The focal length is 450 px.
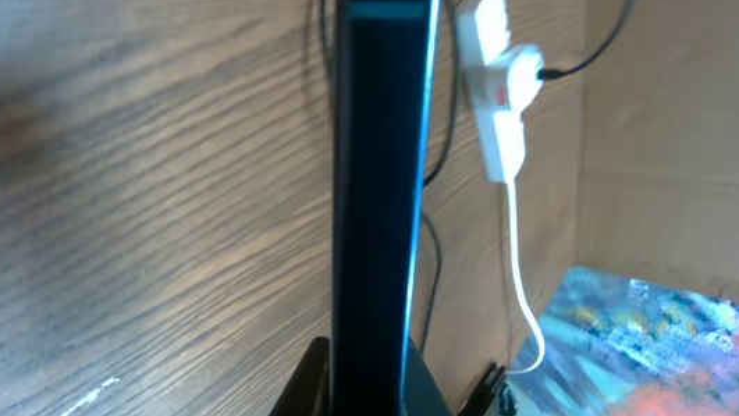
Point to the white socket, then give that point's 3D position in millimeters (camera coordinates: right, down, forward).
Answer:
(498, 89), at (122, -112, 432)

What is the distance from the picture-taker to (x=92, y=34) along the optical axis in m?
0.185

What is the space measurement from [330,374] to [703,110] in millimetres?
869

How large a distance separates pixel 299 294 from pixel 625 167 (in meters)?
0.733

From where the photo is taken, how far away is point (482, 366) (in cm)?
61.6

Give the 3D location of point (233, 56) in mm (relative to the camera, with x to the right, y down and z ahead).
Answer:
(-75, -83, 241)

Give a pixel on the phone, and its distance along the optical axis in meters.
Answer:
(379, 159), 0.049 meters

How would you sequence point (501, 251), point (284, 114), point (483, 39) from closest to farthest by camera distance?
point (284, 114)
point (483, 39)
point (501, 251)

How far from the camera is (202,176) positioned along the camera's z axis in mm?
237

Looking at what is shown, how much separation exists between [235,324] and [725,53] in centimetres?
79.1

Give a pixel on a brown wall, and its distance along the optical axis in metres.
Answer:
(686, 75), 0.721 metres

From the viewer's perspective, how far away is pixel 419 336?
45.9 cm

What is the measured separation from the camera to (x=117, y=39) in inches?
7.63

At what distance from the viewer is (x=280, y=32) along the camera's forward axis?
0.868 feet

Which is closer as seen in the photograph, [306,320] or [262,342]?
[262,342]

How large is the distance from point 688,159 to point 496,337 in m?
0.455

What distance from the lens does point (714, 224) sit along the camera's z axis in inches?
30.96

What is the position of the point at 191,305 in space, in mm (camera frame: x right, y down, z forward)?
(-98, 53, 244)

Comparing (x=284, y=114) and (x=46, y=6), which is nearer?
(x=46, y=6)

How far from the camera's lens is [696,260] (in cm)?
82.8
